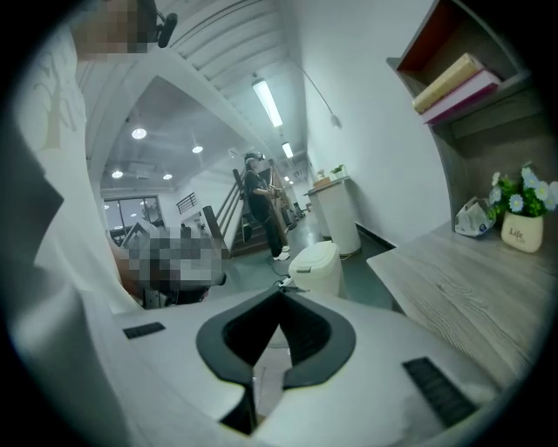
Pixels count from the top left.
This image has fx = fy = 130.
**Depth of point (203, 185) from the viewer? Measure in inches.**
113.9 in

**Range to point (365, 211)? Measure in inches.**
51.4 in

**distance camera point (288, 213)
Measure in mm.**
3687 mm

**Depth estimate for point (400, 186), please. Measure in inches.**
24.1 in

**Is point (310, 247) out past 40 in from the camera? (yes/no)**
no

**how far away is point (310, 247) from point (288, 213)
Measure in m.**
2.965 m

